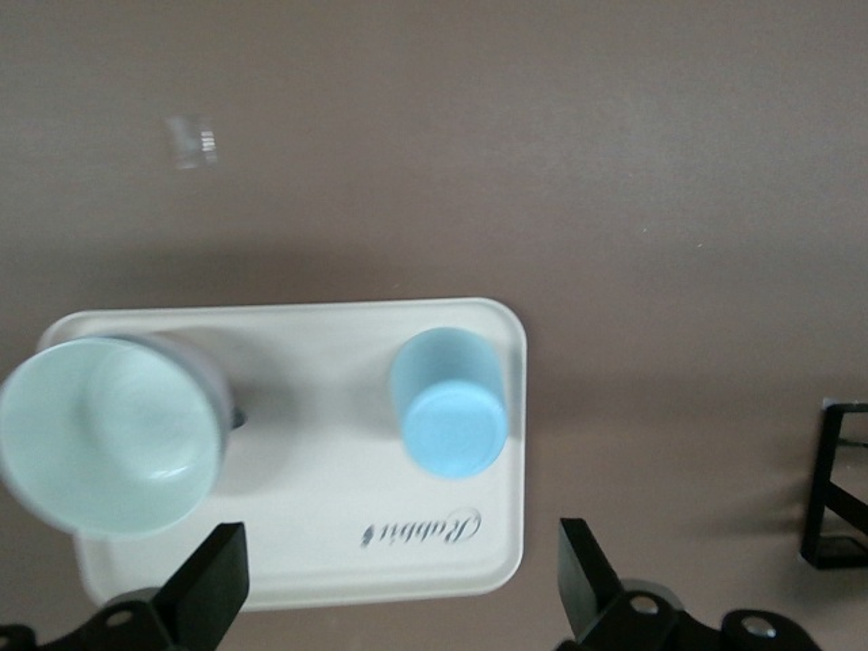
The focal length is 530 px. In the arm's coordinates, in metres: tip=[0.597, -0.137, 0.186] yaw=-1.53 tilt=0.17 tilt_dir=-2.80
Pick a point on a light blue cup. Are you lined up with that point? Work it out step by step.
Light blue cup: at (448, 376)
Where the gripper would land: (406, 398)
Error right in the picture ≈ 0.021 m
Error up in the picture ≈ 0.011 m
Picture right, in the arm's axes = (cos(yaw), sin(yaw)) = (cos(-1.53), sin(-1.53)) = (0.041, -0.999)
Picture up, in the arm's axes = (-sin(yaw), cos(yaw)) = (0.999, 0.041)
Move = error right · picture right + error up · picture up = 0.021 · (0.041, -0.999) + 0.011 · (0.999, 0.041) = (0.012, -0.021) m
New position = tip + move = (0.597, -0.137) + (0.012, -0.021) = (0.609, -0.158) m
Length of the move = √(0.012² + (-0.021)²) = 0.024 m
Lined up (within 0.02 m)? 0.024 ≥ 0.02, so no
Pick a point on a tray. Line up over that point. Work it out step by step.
Tray: at (350, 525)
Where the gripper would land: (406, 398)
Error right in the picture ≈ -0.045 m
Error up in the picture ≈ -0.126 m
Picture right, in the arm's axes = (cos(yaw), sin(yaw)) = (cos(-1.53), sin(-1.53)) = (0.041, -0.999)
Picture up, in the arm's axes = (-sin(yaw), cos(yaw)) = (0.999, 0.041)
Move = error right · picture right + error up · picture up = -0.045 · (0.041, -0.999) + (-0.126) · (0.999, 0.041) = (-0.128, 0.040) m
New position = tip + move = (0.597, -0.137) + (-0.128, 0.040) = (0.469, -0.097) m
Length of the move = √((-0.128)² + 0.040²) = 0.134 m
Lined up before moving (within 0.02 m)? 0.134 ≥ 0.02, so no
